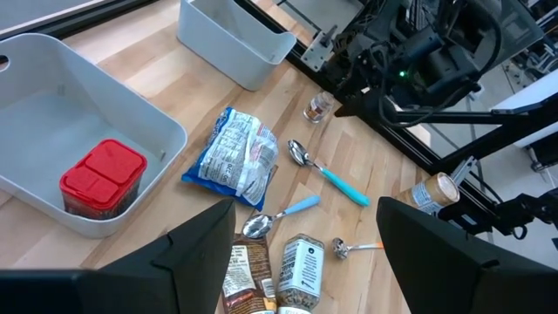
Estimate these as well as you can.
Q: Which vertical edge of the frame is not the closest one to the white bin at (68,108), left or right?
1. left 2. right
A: 2
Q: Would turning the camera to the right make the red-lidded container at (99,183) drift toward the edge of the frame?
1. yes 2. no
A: 1
